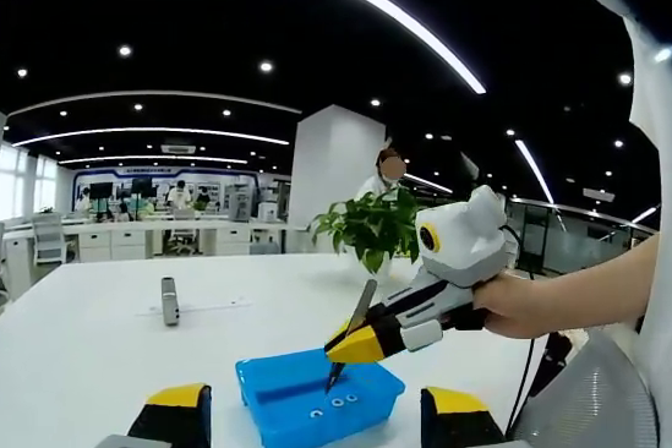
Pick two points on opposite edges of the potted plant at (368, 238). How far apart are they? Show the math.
Physical span ≈ 22.9 cm
Endpoints: (358, 200), (377, 270)
Span in pixels = √((377 − 358)² + (270 − 200)²) = 73 px
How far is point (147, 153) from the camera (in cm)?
431.5
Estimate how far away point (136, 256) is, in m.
2.02
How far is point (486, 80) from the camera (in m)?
1.74
